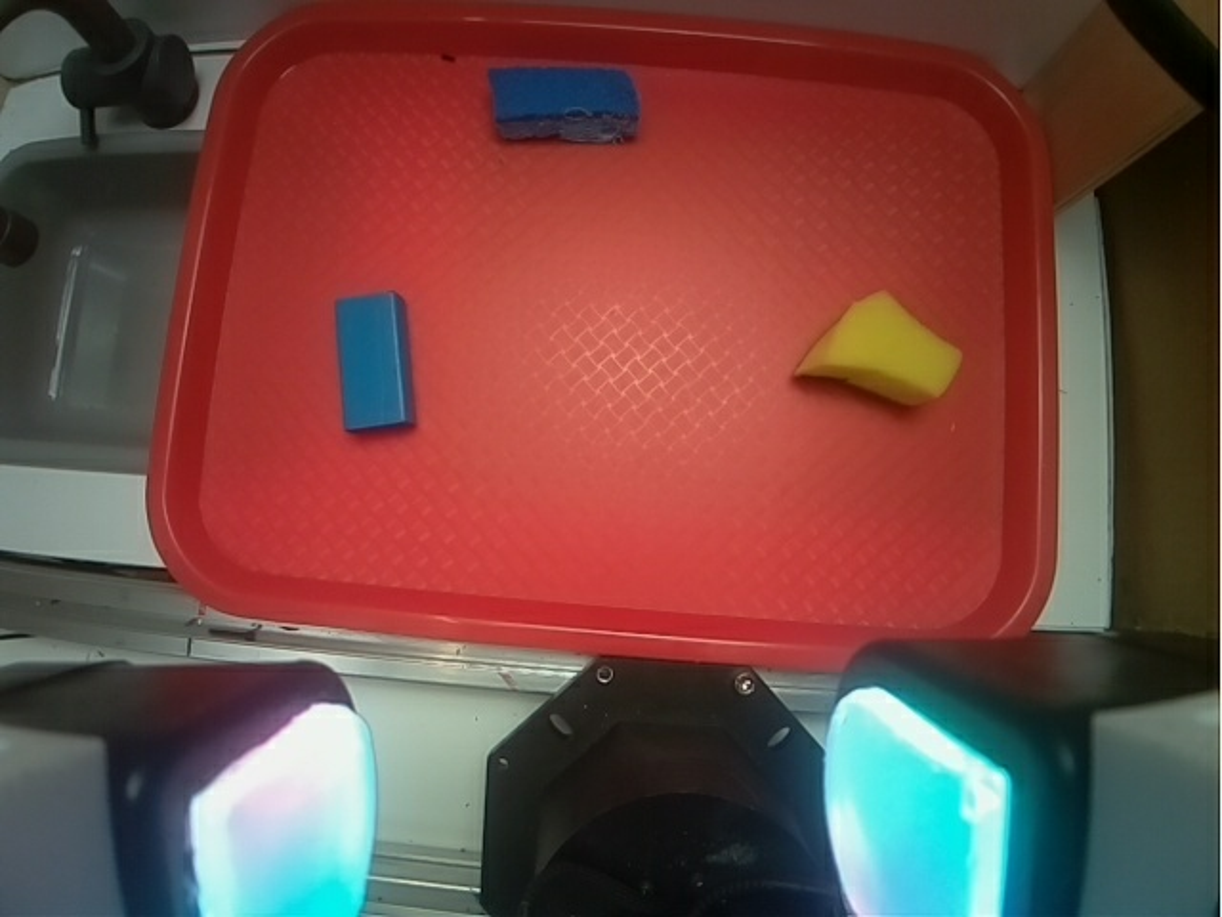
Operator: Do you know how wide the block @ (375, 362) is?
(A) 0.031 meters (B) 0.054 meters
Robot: (A)
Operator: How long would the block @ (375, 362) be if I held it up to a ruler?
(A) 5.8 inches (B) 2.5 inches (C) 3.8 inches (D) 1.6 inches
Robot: (B)
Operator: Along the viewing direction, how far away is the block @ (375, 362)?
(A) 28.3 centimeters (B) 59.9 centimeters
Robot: (A)
